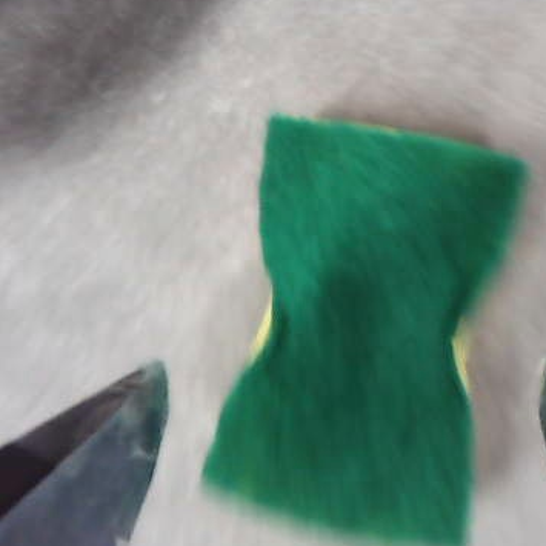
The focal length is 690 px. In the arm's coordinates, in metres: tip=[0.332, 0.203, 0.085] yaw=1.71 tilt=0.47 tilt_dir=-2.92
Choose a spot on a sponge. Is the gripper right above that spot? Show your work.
Sponge: at (345, 431)
Going straight down, the gripper lands at: (359, 363)
Gap right in the picture: about -0.003 m
Gap up in the picture: about -0.017 m
Picture right, in the arm's axes = (cos(yaw), sin(yaw)) = (cos(1.71), sin(1.71)) = (-0.139, 0.990)
Picture up, in the arm's axes = (-sin(yaw), cos(yaw)) = (-0.990, -0.139)
Move = gap right * picture right + gap up * picture up = -0.003 * (-0.139, 0.990) + (-0.017) * (-0.990, -0.139) = (0.017, -0.001) m
New position = tip + move = (0.332, 0.203) + (0.017, -0.001) = (0.349, 0.202) m
Length of the move = sqrt(0.017^2 + (-0.001)^2) = 0.017 m
Lined up (within 0.02 m)? 0.017 < 0.02, so yes
